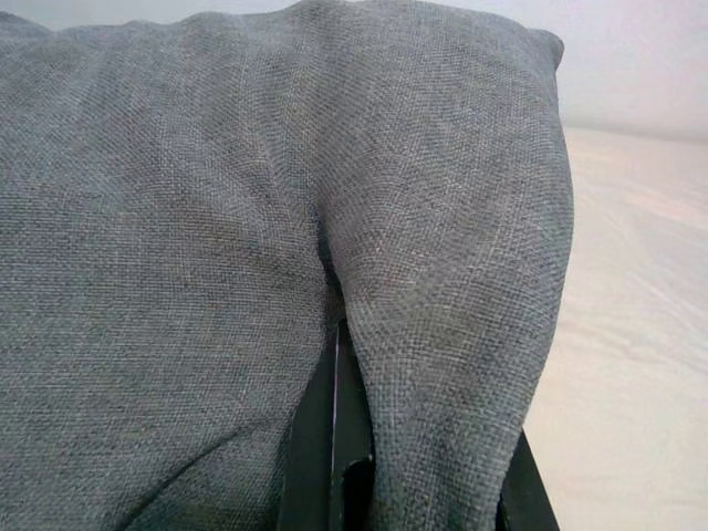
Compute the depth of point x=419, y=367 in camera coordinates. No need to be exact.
3 inches
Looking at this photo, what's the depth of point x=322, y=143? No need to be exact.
4 inches
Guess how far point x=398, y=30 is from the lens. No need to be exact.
5 inches
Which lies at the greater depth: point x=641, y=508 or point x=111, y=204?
Point x=641, y=508
